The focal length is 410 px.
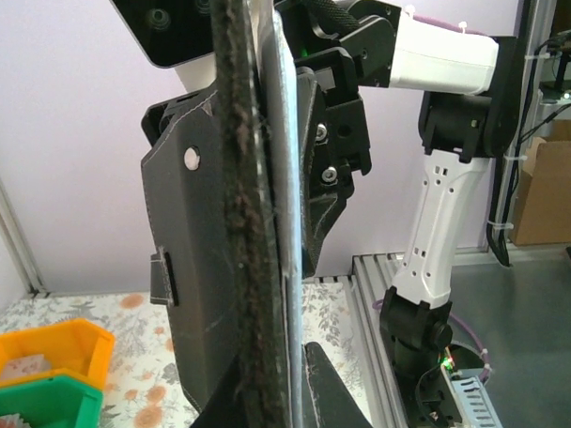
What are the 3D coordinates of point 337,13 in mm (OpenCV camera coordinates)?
(33, -127, 259)

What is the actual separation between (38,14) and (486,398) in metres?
0.92

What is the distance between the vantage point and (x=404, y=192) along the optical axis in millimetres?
829

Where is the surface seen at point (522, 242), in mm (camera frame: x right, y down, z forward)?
(497, 60, 860)

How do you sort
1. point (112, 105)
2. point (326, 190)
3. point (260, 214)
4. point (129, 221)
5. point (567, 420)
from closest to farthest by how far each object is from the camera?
point (260, 214) → point (326, 190) → point (567, 420) → point (112, 105) → point (129, 221)

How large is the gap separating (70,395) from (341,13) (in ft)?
1.96

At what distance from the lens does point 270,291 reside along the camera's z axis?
0.07m

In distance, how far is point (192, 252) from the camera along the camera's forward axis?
105 millimetres

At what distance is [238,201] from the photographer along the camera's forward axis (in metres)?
0.07

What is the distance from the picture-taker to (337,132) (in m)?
0.19

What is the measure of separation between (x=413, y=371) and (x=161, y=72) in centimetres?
63.7

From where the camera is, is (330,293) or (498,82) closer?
(498,82)

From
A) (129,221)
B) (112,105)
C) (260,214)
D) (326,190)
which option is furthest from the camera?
(129,221)

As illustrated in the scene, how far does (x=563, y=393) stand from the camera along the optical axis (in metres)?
0.56

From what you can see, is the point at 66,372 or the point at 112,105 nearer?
the point at 66,372

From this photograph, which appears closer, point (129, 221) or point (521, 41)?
point (521, 41)

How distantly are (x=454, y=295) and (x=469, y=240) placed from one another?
0.577 ft

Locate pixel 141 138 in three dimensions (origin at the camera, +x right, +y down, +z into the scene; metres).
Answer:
(-0.276, -0.144, 0.768)

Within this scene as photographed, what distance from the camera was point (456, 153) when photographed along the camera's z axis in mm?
461

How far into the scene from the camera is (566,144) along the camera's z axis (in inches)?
30.24

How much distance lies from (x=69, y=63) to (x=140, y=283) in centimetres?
47.8

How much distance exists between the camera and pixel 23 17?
66.9cm

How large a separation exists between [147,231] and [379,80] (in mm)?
683
